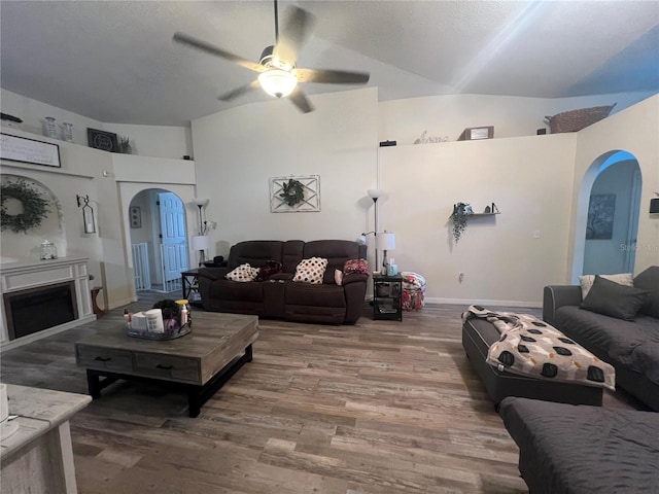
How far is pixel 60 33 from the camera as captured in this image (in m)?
2.80

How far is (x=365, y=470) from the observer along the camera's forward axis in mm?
1500

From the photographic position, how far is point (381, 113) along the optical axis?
469 cm

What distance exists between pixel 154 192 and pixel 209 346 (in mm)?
5171

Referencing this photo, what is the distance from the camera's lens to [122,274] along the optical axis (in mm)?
4652

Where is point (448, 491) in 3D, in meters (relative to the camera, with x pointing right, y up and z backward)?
(0.59, -1.22, -1.38)

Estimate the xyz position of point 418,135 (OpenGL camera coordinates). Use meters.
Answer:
(1.48, 1.86, -4.59)

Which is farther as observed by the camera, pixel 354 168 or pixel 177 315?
pixel 354 168

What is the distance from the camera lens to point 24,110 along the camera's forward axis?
3729 millimetres

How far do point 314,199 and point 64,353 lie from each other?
3.64 m

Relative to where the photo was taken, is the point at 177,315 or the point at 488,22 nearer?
the point at 177,315

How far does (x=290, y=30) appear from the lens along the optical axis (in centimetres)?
210

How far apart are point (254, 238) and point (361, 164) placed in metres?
2.28

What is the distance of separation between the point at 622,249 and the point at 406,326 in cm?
388

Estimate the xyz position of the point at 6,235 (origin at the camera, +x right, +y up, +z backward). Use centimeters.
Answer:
(-397, 15, -339)

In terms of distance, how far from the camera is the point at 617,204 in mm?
4309

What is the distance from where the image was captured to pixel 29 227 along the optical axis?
3533mm

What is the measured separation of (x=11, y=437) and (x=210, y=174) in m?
4.84

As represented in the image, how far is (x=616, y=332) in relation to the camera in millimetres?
2121

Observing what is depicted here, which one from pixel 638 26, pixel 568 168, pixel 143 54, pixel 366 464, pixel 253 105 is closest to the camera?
pixel 366 464

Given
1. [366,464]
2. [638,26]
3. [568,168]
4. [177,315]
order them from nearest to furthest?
1. [366,464]
2. [177,315]
3. [638,26]
4. [568,168]

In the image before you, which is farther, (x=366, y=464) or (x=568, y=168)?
(x=568, y=168)

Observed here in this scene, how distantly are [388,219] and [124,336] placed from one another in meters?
3.66
